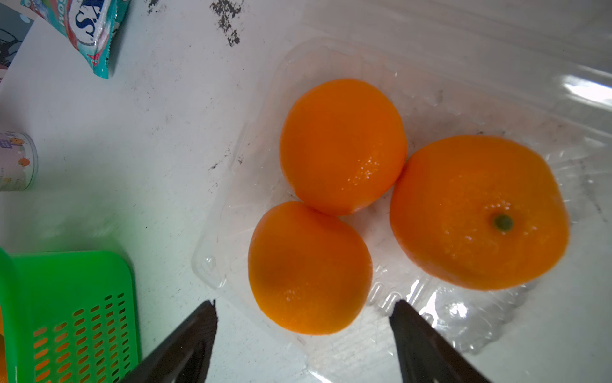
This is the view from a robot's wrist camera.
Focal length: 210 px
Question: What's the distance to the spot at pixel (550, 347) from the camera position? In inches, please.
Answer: 5.2 in

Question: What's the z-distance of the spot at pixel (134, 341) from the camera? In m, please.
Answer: 0.224 m

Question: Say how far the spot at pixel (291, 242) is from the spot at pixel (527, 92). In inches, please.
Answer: 6.6 in

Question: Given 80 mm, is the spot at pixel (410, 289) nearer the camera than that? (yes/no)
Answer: No

